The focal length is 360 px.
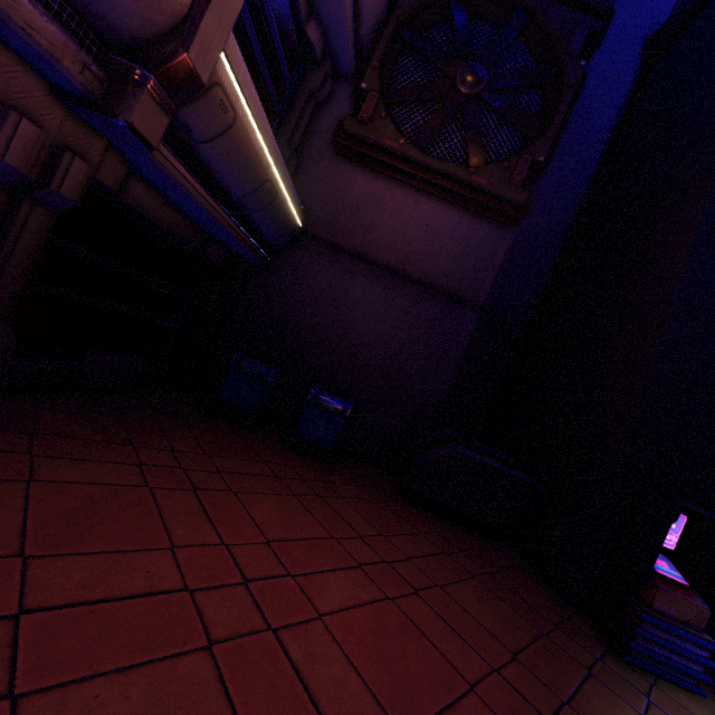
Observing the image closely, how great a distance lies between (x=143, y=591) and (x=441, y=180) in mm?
7734

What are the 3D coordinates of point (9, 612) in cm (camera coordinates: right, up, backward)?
(-178, -130, -183)

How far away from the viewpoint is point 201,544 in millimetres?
2941

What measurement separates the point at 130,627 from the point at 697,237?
26.8 ft

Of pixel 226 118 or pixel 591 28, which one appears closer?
pixel 226 118

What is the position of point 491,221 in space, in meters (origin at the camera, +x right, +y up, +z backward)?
(2.96, 3.00, -7.91)

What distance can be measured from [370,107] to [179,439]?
6.96 m

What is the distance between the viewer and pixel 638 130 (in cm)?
891

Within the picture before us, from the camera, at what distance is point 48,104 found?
9.75 ft

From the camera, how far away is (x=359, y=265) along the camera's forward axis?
7.96 m

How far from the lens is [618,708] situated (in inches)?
125

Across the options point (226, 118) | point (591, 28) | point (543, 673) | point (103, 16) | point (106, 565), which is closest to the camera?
point (106, 565)

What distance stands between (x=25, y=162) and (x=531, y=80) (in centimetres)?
867

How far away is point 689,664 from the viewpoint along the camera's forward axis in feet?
13.2

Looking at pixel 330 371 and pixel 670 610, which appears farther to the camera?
pixel 330 371

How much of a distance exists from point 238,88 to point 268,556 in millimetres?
4943

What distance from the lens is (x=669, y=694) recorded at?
150 inches

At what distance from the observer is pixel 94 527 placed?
8.60ft

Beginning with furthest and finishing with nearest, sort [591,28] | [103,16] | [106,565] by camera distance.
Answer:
1. [591,28]
2. [103,16]
3. [106,565]

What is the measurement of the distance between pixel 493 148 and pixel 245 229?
5.40 meters

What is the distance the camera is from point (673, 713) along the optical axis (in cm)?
348

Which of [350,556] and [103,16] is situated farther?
[350,556]

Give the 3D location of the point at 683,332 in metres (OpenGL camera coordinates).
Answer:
(4.89, 0.38, -5.37)
